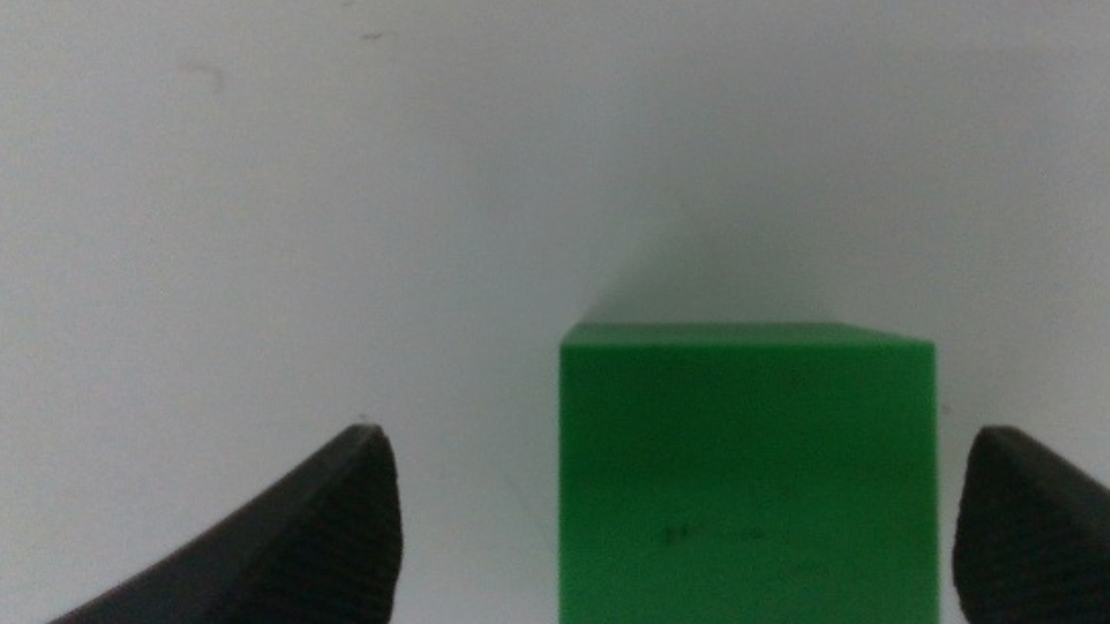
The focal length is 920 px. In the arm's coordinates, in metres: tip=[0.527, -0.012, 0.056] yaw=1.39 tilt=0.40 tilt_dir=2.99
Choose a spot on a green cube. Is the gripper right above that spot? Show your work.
Green cube: at (749, 472)
Going straight down, the gripper lands at: (679, 498)
Gap right in the image ≈ 0.009 m
Gap up in the image ≈ 0.004 m
Image right, in the arm's axes = (cos(yaw), sin(yaw)) = (cos(1.39), sin(1.39)) = (0.180, 0.984)
Image up, in the arm's axes = (-sin(yaw), cos(yaw)) = (-0.984, 0.180)
Move = gap right × image right + gap up × image up = 0.009 × (0.180, 0.984) + 0.004 × (-0.984, 0.180) = (-0.002, 0.010) m
Goal = tip + move = (0.527, -0.012) + (-0.002, 0.010) = (0.525, -0.002) m
Length of the move = √((-0.002)² + 0.010²) = 0.010 m
Lined up (within 0.02 m)? 0.010 < 0.02, so yes
